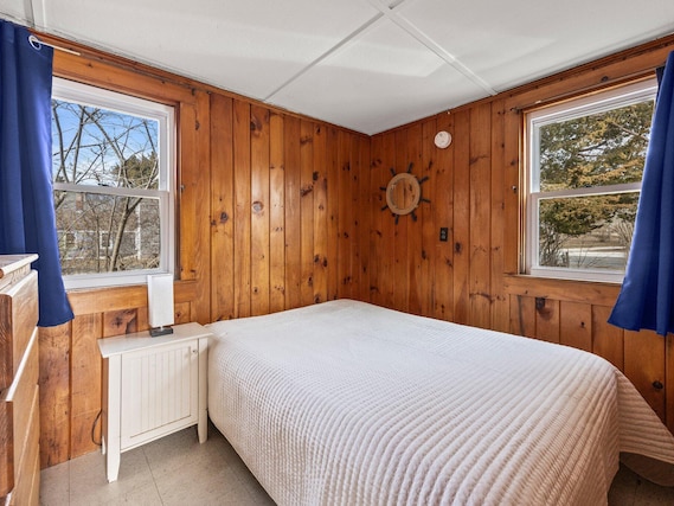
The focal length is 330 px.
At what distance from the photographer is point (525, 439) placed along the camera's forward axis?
93cm

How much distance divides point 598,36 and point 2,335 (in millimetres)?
2573

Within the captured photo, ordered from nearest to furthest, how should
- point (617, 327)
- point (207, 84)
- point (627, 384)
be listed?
point (627, 384)
point (617, 327)
point (207, 84)

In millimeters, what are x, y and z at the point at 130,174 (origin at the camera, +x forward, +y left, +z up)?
(2023, 1261, 479)

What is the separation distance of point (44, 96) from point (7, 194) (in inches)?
20.3

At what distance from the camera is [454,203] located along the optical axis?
2.53 metres

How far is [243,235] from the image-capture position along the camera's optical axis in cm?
241

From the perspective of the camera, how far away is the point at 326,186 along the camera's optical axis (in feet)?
9.60

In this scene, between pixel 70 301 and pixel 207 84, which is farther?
pixel 207 84

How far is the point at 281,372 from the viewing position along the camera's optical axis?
145cm

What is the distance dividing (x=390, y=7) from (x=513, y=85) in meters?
1.14

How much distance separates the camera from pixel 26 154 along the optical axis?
5.13 feet

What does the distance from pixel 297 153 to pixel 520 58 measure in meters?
1.64

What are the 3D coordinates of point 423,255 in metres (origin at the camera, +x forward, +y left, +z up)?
(2.75, -0.73, -0.02)

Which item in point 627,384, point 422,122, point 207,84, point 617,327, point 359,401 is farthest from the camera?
point 422,122

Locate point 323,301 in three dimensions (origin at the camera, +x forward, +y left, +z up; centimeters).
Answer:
(293, 11, -43)

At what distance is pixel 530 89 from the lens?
211cm

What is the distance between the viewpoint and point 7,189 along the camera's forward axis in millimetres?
1475

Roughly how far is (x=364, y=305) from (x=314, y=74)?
68.0 inches

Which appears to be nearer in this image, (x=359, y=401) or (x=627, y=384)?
(x=359, y=401)

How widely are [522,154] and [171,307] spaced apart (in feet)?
7.95

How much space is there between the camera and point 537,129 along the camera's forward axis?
220 cm

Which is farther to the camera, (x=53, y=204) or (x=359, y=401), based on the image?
(x=53, y=204)
